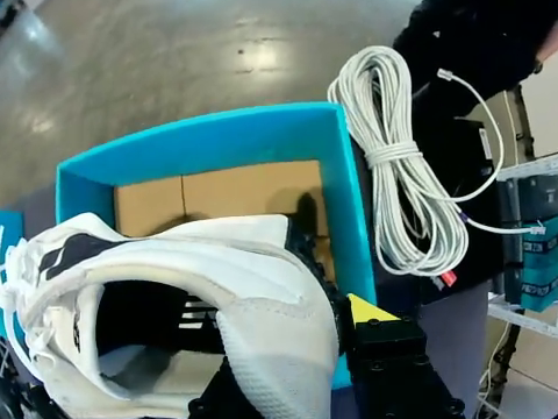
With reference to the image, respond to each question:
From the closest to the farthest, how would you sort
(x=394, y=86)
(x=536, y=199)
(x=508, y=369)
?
(x=394, y=86)
(x=536, y=199)
(x=508, y=369)

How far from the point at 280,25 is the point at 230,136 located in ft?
4.839

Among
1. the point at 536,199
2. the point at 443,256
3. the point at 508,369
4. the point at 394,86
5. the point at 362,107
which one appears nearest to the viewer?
the point at 443,256

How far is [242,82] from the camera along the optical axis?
3.995ft

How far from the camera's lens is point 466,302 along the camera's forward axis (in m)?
0.343

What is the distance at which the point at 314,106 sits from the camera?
22.2cm

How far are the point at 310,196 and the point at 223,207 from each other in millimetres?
130

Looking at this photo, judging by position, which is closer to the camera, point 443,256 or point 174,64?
point 443,256

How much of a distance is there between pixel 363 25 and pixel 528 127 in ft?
5.229

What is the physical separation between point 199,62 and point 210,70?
114 mm

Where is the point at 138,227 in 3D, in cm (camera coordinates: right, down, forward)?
(-23.2, 2.9, 35.4)

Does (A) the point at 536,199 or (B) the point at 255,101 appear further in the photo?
(B) the point at 255,101

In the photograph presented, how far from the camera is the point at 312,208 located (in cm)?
35.4

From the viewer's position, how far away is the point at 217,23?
124.8 cm

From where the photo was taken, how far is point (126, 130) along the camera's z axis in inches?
47.23

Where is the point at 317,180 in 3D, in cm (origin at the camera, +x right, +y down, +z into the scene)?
(5.7, -4.2, 35.6)

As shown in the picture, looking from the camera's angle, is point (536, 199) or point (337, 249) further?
point (536, 199)

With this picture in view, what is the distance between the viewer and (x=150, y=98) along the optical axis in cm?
120.9

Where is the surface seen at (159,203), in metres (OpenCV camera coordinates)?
(-0.190, -0.009, 0.356)

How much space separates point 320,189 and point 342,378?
0.846 ft

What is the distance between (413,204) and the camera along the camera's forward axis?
33.7 cm

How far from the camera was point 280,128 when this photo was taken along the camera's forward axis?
25.5 cm

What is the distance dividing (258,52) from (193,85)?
16.52 inches
